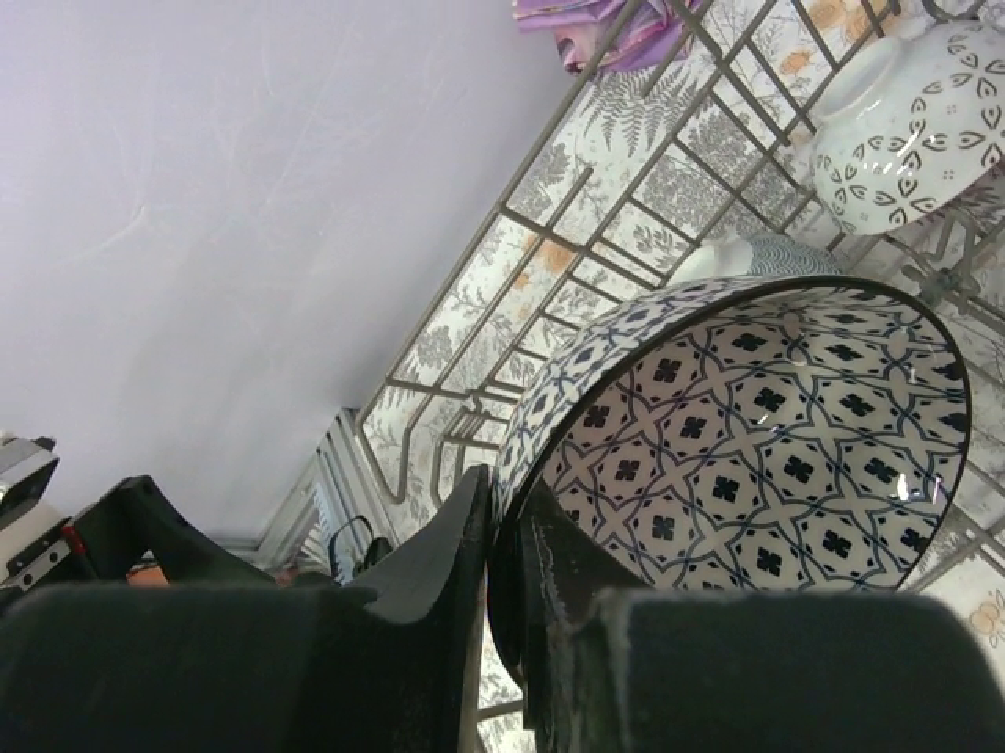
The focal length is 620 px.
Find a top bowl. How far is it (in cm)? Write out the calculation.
Position in the image: (913, 113)
Opposite edges: (909, 43), (909, 221)
Span in the image = 221 - 43 = 178 px
Real span ~ 8.6 cm
Depth = focal length * real span / span in the image = 620 * 8.6 / 178 = 30.0 cm
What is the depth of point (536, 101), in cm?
66.9
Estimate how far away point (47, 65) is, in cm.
47.5
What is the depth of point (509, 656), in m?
0.115
